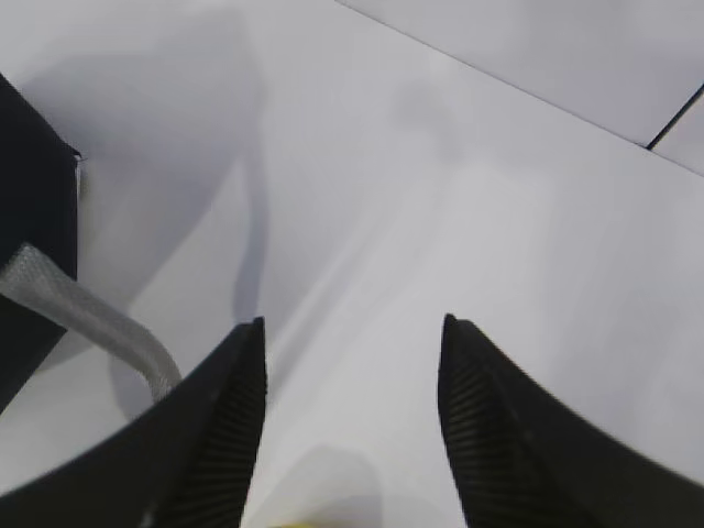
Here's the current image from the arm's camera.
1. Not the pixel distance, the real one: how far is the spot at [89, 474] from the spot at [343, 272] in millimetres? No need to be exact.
261 mm
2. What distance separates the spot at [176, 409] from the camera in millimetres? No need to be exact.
83 mm
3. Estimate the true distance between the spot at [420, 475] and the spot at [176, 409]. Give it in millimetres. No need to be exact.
232 mm
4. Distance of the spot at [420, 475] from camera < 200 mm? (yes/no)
no
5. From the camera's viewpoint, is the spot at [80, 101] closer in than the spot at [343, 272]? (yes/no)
no
